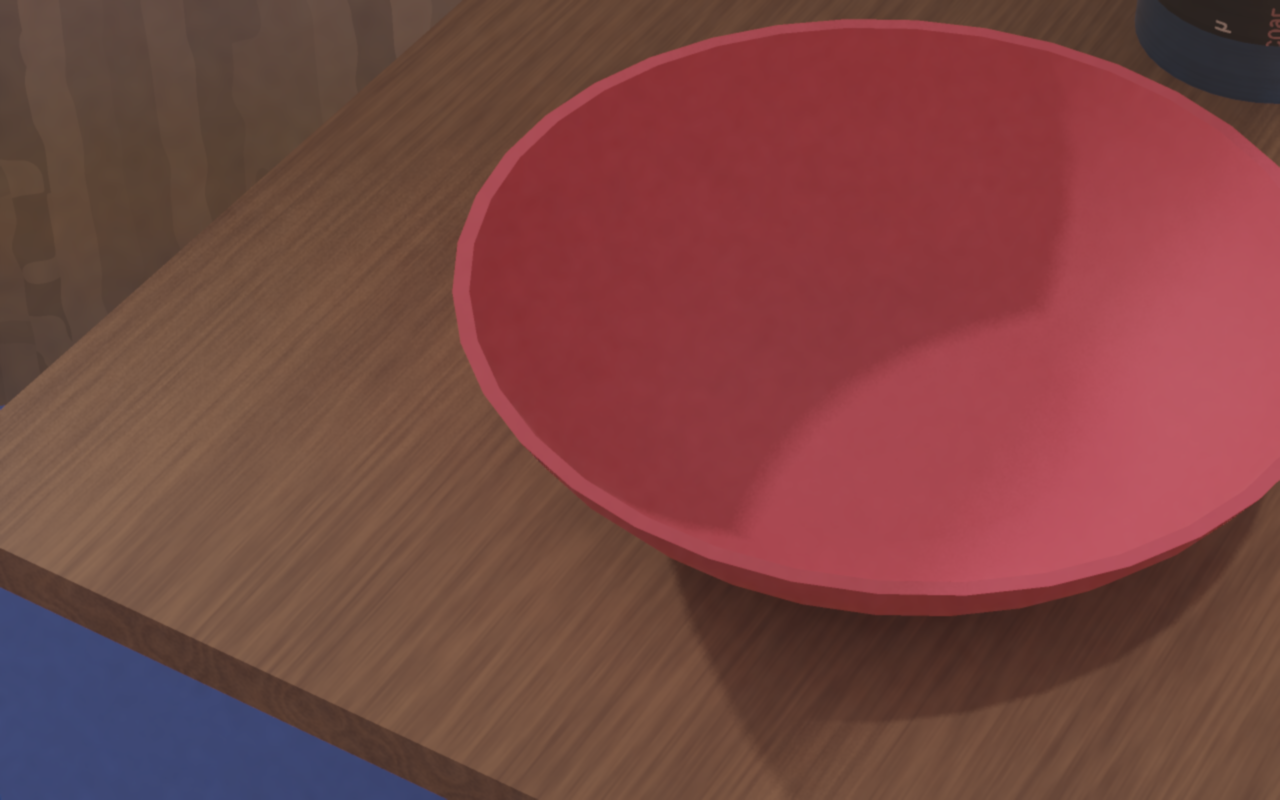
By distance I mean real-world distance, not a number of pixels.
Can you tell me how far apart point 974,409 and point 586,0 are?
0.160 metres

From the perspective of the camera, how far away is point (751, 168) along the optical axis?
1.885ft

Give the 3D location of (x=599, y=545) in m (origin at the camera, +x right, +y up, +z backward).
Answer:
(-0.007, -0.026, -0.520)

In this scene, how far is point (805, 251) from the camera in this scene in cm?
57.3

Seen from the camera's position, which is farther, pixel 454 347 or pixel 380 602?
pixel 454 347

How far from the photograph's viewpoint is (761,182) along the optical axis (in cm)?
57.5

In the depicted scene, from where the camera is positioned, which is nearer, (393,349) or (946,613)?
(946,613)

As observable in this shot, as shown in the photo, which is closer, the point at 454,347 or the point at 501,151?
the point at 454,347

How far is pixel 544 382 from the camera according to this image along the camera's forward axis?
1.715ft

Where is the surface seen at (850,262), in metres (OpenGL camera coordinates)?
(0.042, 0.027, -0.573)

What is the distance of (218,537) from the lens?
1.711ft

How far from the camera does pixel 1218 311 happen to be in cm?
54.1

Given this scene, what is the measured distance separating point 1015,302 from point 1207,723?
0.356 ft

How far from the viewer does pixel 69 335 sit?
45.54 inches

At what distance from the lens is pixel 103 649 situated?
913 millimetres

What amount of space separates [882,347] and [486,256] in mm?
82

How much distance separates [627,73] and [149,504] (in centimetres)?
12.6

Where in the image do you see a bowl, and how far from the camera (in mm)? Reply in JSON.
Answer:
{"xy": [886, 313], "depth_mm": 562}
